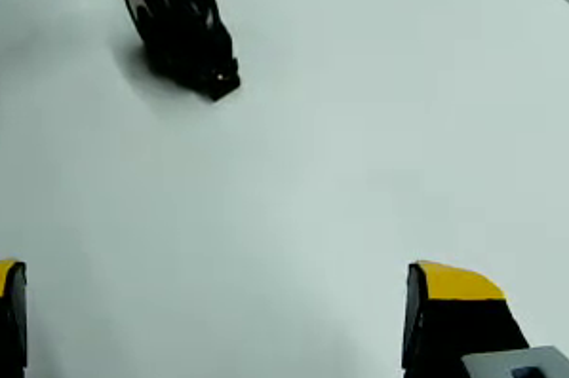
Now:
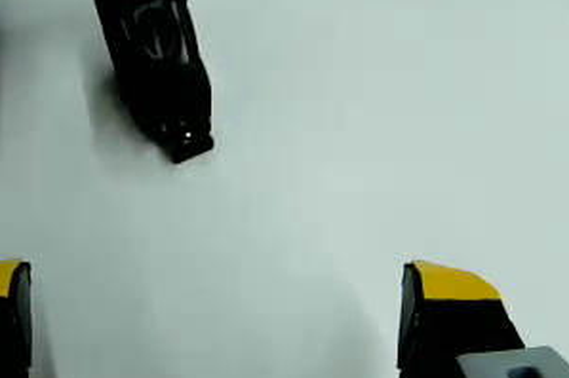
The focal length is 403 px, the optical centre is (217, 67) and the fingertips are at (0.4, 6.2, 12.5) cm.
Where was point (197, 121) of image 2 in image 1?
[225, 66]
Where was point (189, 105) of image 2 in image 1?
[221, 53]
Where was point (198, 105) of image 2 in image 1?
[224, 54]
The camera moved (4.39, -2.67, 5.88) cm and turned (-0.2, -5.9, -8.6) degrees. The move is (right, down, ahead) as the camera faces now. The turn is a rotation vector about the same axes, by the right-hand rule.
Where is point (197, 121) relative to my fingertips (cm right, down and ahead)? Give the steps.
In image 1: (225, 66)
Lens distortion: small
With the camera's turn undone = (225, 66) rotated by (0.2, 5.9, 8.6) degrees = (267, 69)
Disparity in x = 267 - 197 = 70 px
Pixels from centre = 267 - 217 = 50 px
Depth = (focal length · move right - pixels from centre · move ahead) / disparity = (403 · 4.39 - 50 · 5.88) / 70 = (1769.17 - 294) / 70 = 1475.17 / 70 = 21.1 cm
Right of the camera = (x - centre x) · depth / focal length = (197 - 217) · 21.1 / 403 = -1.0 cm
Down from the camera = (y - centre y) · depth / focal length = (121 - 67) · 21.1 / 403 = 2.8 cm
From the fingertips = (right, down, depth) - fingertips = (-1.0, 2.8, 21.1) - (0.4, 6.2, 12.5) = (-1.4, -3.4, 8.6) cm
Would closing now pinch that exact spot? no
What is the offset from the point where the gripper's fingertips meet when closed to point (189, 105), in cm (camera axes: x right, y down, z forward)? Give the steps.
In image 1: (221, 53)
Lens distortion: small
With the camera's turn undone = (221, 53) rotated by (0.2, 5.9, 8.6) degrees = (265, 55)
Disparity in x = 265 - 189 = 76 px
Pixels from centre = 265 - 217 = 48 px
Depth = (focal length · move right - pixels from centre · move ahead) / disparity = (403 · 4.39 - 48 · 5.88) / 76 = (1769.17 - 282.24) / 76 = 1486.93 / 76 = 19.6 cm
Right of the camera = (x - centre x) · depth / focal length = (189 - 217) · 19.6 / 403 = -1.4 cm
Down from the camera = (y - centre y) · depth / focal length = (105 - 67) · 19.6 / 403 = 1.8 cm
From the fingertips = (right, down, depth) - fingertips = (-1.4, 1.8, 19.6) - (0.4, 6.2, 12.5) = (-1.8, -4.4, 7.1) cm
Would closing now pinch that exact spot? no
